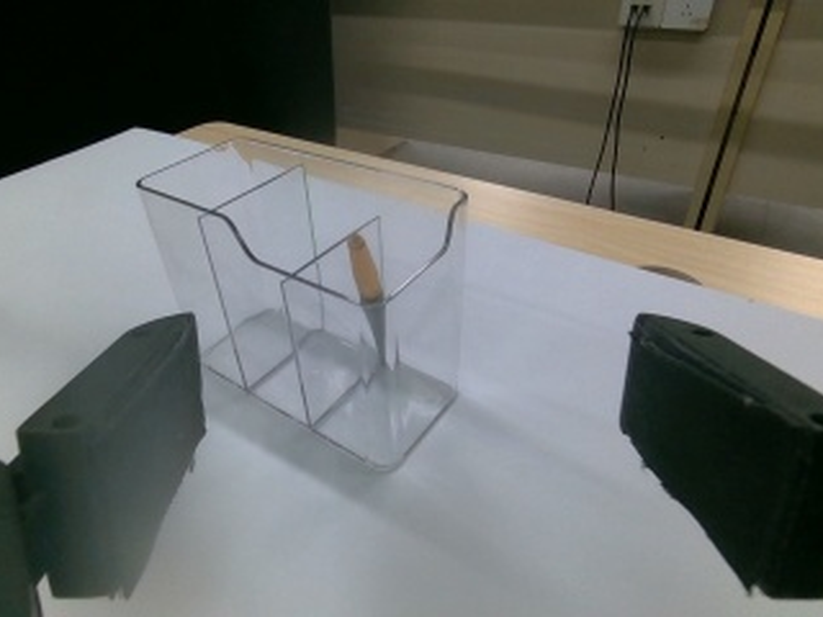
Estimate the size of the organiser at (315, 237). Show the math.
Physical size ≈ 13.2 cm
Edges: (167, 270), (458, 336)
Apparent size = √((458 − 167)² + (336 − 270)²) = 298 px
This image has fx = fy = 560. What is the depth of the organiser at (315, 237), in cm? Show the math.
Depth = focal length × physical size ÷ apparent size = 560 × 13.2 ÷ 298 = 24.8 cm
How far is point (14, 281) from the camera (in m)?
0.37
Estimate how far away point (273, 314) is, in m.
0.21
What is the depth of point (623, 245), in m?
0.39
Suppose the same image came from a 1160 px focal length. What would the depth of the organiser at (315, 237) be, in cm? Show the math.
Depth = focal length × physical size ÷ apparent size = 1160 × 13.2 ÷ 298 = 51.4 cm
